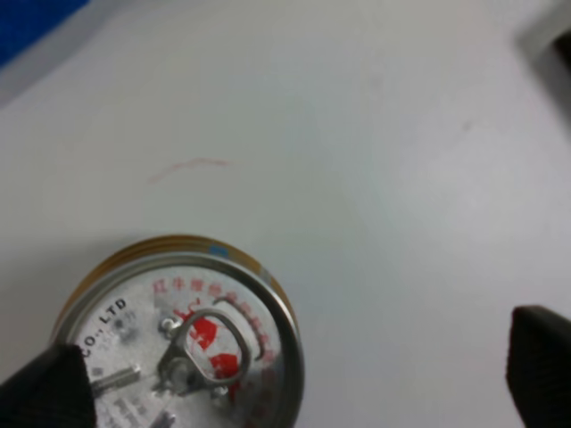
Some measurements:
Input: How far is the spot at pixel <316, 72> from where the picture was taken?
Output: 213 mm.
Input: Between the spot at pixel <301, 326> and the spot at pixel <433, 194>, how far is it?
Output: 74 mm.
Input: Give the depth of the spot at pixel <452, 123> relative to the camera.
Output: 221 mm.
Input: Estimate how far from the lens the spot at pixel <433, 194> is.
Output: 218 mm.
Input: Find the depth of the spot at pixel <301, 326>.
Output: 206 mm.
